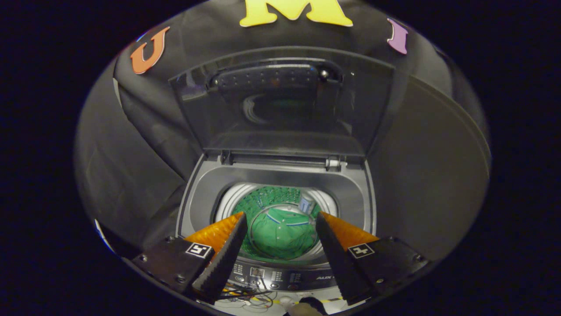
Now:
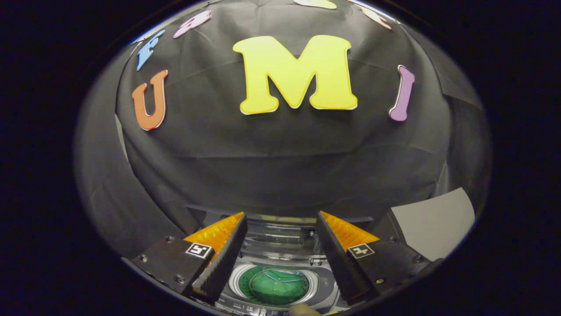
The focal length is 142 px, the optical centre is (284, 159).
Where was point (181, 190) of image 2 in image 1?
[176, 123]
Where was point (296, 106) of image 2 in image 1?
[294, 18]
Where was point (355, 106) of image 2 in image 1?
[351, 25]
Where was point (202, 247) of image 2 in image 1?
on the gripper
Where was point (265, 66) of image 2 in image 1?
out of view
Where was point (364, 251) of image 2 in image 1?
on the gripper
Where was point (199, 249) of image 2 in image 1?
on the gripper
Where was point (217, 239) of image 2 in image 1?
on the gripper
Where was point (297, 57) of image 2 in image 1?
out of view
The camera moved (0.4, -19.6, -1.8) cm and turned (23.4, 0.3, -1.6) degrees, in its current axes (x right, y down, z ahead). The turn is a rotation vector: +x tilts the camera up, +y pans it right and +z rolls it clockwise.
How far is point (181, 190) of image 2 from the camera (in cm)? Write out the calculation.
In image 1: (176, 123)
Lens distortion: too large to triangulate
Estimated depth ≈ 61.9 cm
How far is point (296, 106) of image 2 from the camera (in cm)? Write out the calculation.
In image 1: (294, 18)
Lens distortion: too large to triangulate
Estimated depth ≈ 38.7 cm
